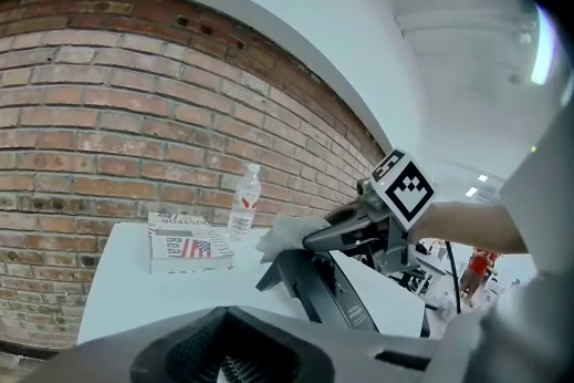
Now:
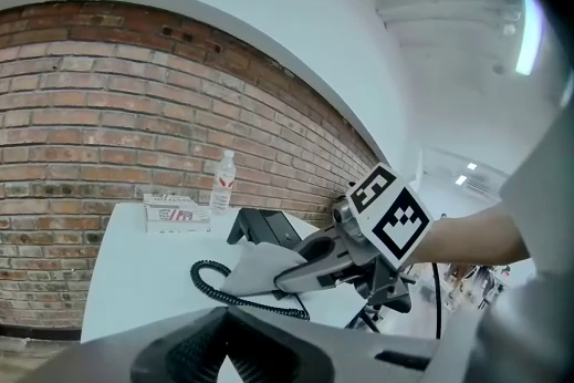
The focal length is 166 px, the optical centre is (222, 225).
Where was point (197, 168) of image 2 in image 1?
[213, 183]
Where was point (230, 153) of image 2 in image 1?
[255, 167]
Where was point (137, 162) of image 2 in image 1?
[142, 173]
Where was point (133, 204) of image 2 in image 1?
[135, 224]
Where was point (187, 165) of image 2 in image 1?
[202, 179]
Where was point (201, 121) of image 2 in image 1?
[220, 127]
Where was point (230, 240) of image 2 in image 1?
[261, 286]
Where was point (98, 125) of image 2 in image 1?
[96, 128]
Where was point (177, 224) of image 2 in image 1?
[191, 261]
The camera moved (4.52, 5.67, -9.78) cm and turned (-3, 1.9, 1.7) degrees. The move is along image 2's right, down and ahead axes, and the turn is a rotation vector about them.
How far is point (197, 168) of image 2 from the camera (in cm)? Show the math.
Match in image 1: (213, 183)
Lens distortion: small
Corrected for the turn = (213, 183) rotated by (3, -1.9, -1.7) degrees = (206, 174)
Shift in x = 206 - 197 = 9 px, too small to triangulate
Depth by eye ≈ 61.8 cm
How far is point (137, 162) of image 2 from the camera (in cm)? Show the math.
Match in image 1: (142, 173)
Lens distortion: too large to triangulate
Depth by eye ≈ 51.3 cm
